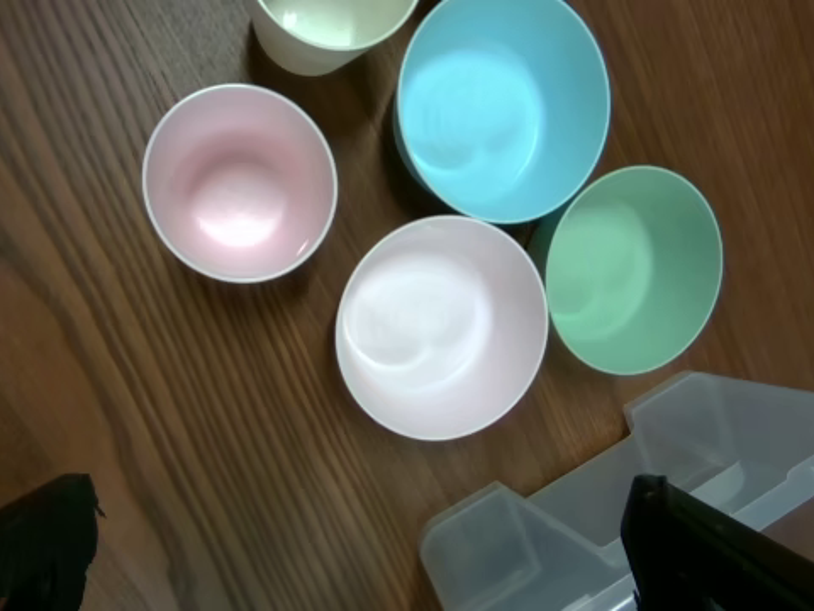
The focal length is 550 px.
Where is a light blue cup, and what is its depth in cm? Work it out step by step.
Location: (504, 95)
Opposite edges: (397, 112), (609, 112)
Size in pixels = 609 - 397 = 212 px
Physical size ≈ 11.4 cm
Depth = focal length · physical size / size in pixels = 550 · 11.4 / 212 = 29.6 cm
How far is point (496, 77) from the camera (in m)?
0.321
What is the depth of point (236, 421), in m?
0.315
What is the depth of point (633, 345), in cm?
34.5
